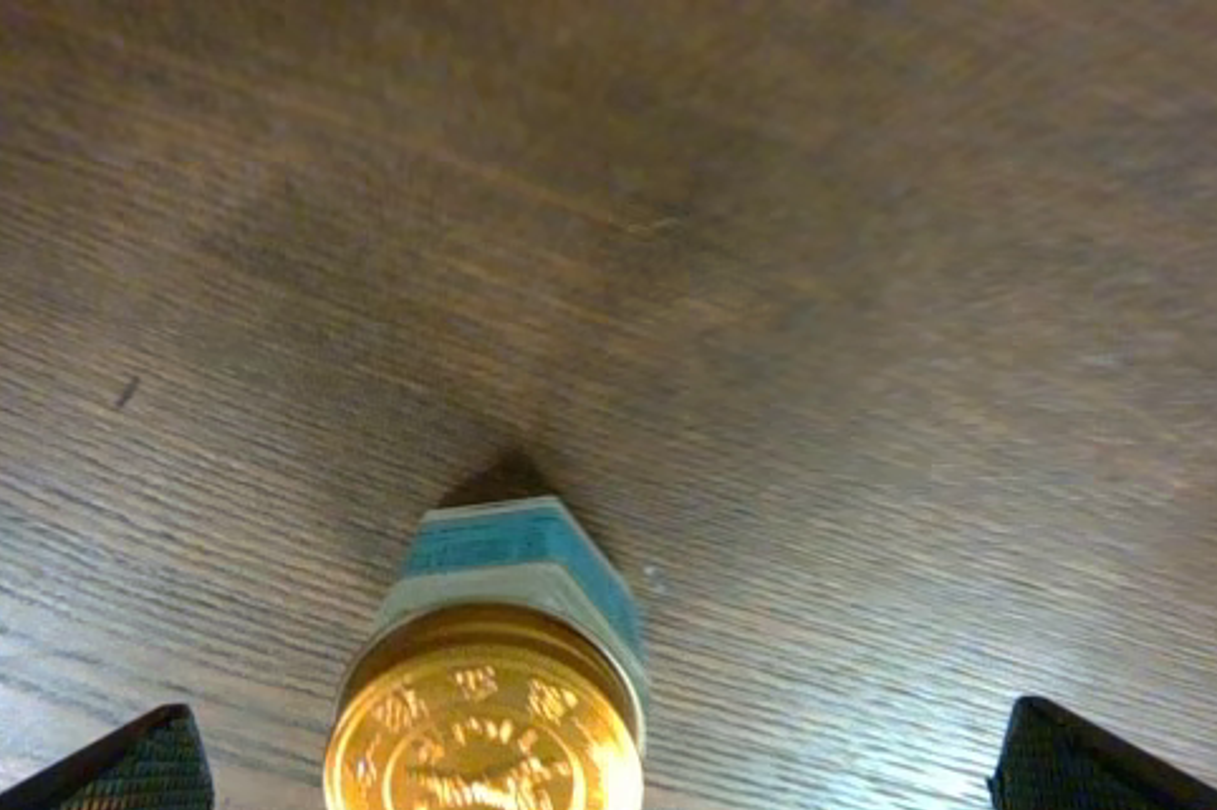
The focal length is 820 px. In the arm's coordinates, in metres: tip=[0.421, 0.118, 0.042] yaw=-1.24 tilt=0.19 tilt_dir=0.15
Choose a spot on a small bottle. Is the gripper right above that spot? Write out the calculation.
Small bottle: pixel (483, 768)
Going straight down, the gripper lands at: (602, 733)
Error right in the image ≈ -0.014 m
Error up in the image ≈ -0.005 m
Image right, in the arm's axes = (cos(yaw), sin(yaw)) = (cos(-1.24), sin(-1.24)) = (0.325, -0.946)
Image up, in the arm's axes = (-sin(yaw), cos(yaw)) = (0.946, 0.325)
Move = error right · image right + error up · image up = -0.014 · (0.325, -0.946) + (-0.005) · (0.946, 0.325) = (-0.009, 0.012) m
Goal = tip + move = (0.421, 0.118) + (-0.009, 0.012) = (0.412, 0.130) m
Distance to move = √((-0.009)² + 0.012²) = 0.015 m
Lined up (within 0.02 m)? 0.015 < 0.02, so yes
